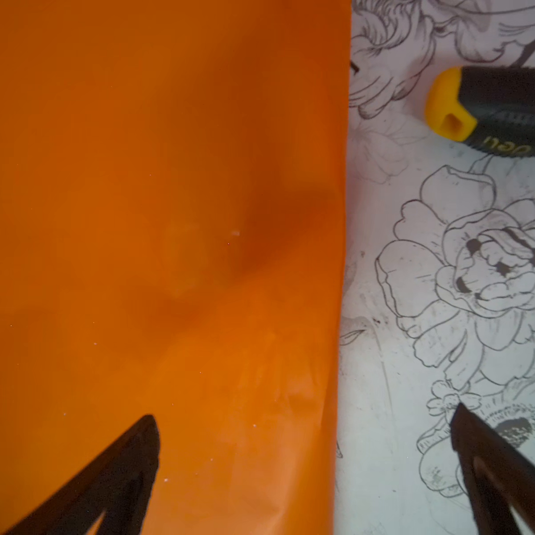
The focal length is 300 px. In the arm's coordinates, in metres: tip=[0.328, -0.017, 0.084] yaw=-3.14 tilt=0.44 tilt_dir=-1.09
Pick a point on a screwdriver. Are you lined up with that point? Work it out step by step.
Screwdriver: pixel (514, 112)
Where the gripper would land: (330, 346)
Offset right in the image: about 0.072 m
Offset up in the image: about 0.101 m
Image right, in the arm's axes = (cos(yaw), sin(yaw)) = (cos(-3.14), sin(-3.14)) = (-1.000, -0.002)
Image up, in the arm's axes = (-sin(yaw), cos(yaw)) = (0.002, -1.000)
Move = offset right * image right + offset up * image up = 0.072 * (-1.000, -0.002) + 0.101 * (0.002, -1.000) = (-0.072, -0.101) m
Target = tip + move = (0.328, -0.017) + (-0.072, -0.101) = (0.256, -0.118) m
Distance to move = sqrt((-0.072)^2 + (-0.101)^2) = 0.124 m
Lined up (within 0.02 m)? 0.124 >= 0.02, so no
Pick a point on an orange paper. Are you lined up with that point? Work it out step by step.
Orange paper: pixel (115, 162)
Where the gripper would land: (330, 346)
Offset right in the image: about -0.089 m
Offset up in the image: about 0.087 m
Image right, in the arm's axes = (cos(yaw), sin(yaw)) = (cos(-3.14), sin(-3.14)) = (-1.000, -0.002)
Image up, in the arm's axes = (-sin(yaw), cos(yaw)) = (0.002, -1.000)
Move = offset right * image right + offset up * image up = -0.089 * (-1.000, -0.002) + 0.087 * (0.002, -1.000) = (0.089, -0.087) m
Target = tip + move = (0.328, -0.017) + (0.089, -0.087) = (0.417, -0.104) m
Distance to move = sqrt(0.089^2 + (-0.087)^2) = 0.124 m
Lined up (within 0.02 m)? 0.124 >= 0.02, so no
